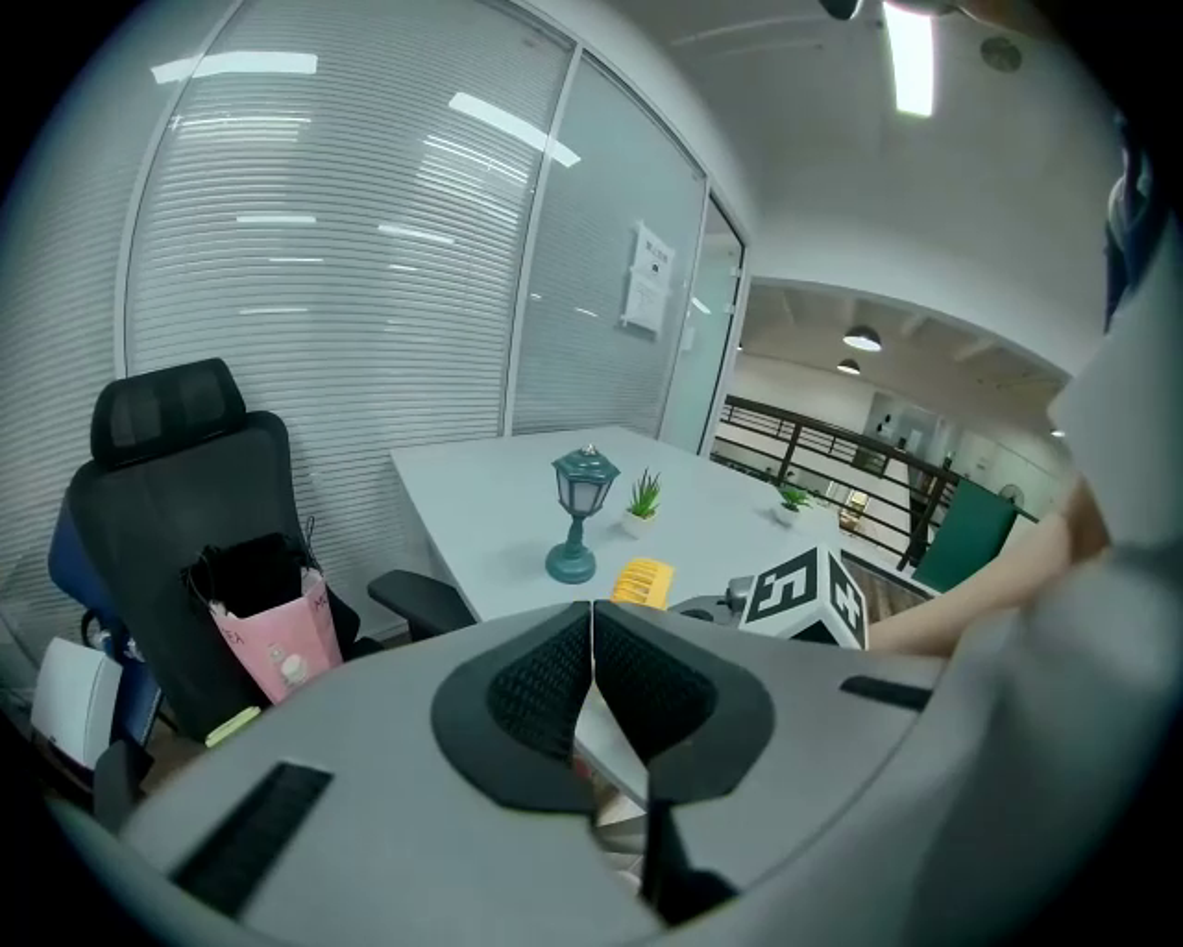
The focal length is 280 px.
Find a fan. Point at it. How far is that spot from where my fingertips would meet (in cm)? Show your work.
Where the fingertips would meet: pixel (608, 598), depth ≈ 11.0 cm
Fan: pixel (640, 581), depth ≈ 19.2 cm
Forward = object depth - fingertip depth = 19.2 - 11.0 = 8.2 cm
Right of the fingertips ≈ 2.9 cm
Down from the fingertips ≈ 2.7 cm
Straight-line distance = sqrt(forward^2 + right^2 + down^2) = sqrt(8.2^2 + 2.9^2 + 2.7^2) = 9.1 cm
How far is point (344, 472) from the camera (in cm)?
61.1
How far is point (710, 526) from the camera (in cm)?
57.6
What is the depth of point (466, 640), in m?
0.068
